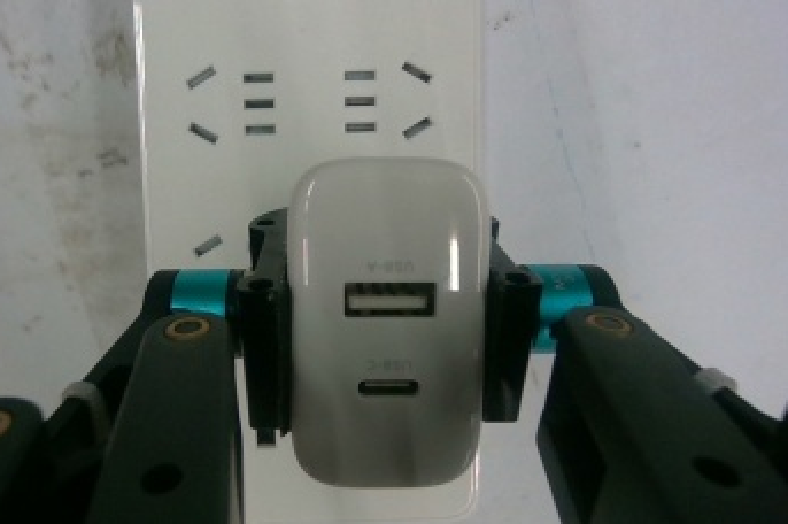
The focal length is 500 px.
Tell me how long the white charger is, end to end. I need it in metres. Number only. 0.059
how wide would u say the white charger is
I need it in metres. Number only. 0.033
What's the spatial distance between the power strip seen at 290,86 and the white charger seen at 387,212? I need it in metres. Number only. 0.055
